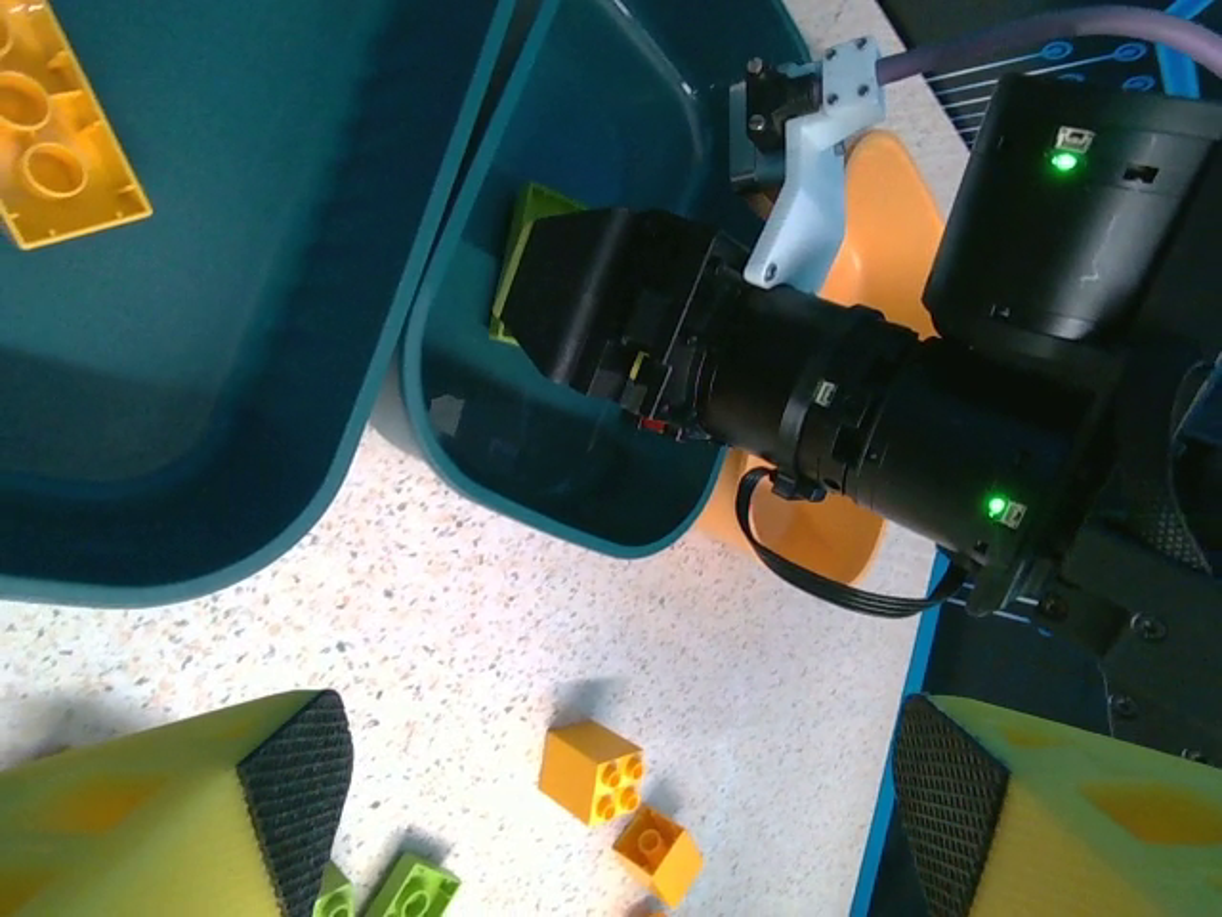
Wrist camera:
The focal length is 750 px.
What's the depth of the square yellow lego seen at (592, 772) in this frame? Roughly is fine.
Roughly 14 inches from the viewpoint.
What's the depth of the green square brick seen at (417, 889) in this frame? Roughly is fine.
Roughly 12 inches from the viewpoint.
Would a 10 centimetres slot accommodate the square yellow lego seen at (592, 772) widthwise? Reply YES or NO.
YES
